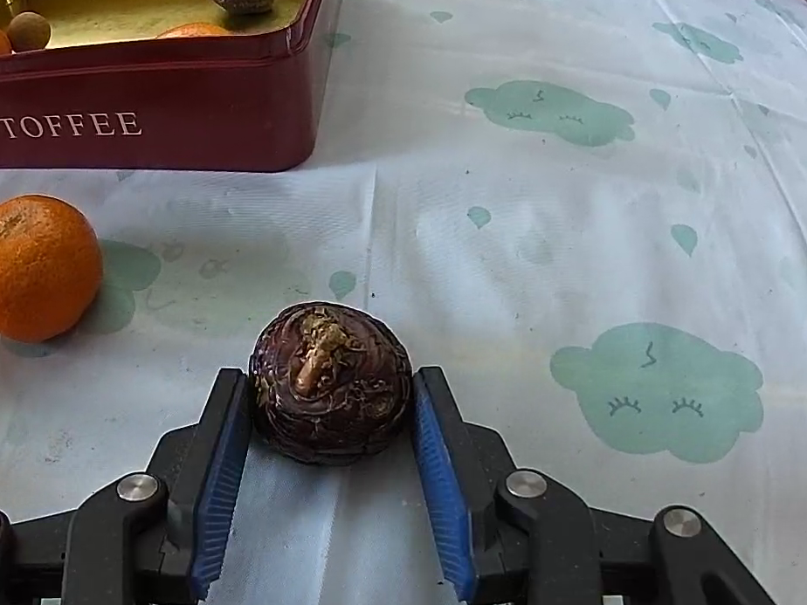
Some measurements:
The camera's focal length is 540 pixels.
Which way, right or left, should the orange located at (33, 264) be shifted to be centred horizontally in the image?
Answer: Right.
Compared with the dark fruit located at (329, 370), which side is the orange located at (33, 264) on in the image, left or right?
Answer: Left.
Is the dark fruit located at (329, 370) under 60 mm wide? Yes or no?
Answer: Yes.
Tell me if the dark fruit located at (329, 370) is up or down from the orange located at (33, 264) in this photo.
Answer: Down.
